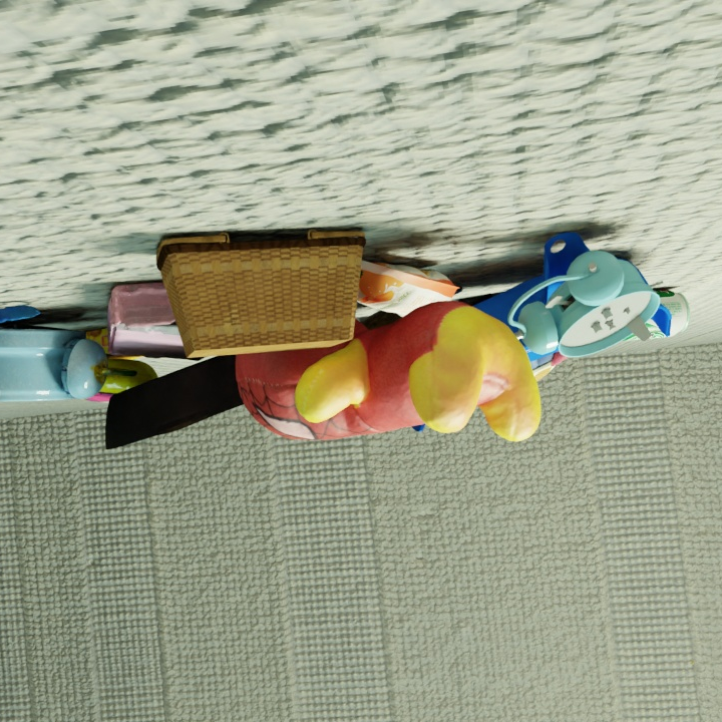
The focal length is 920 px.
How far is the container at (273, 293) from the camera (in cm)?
52.3
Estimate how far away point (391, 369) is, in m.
0.57
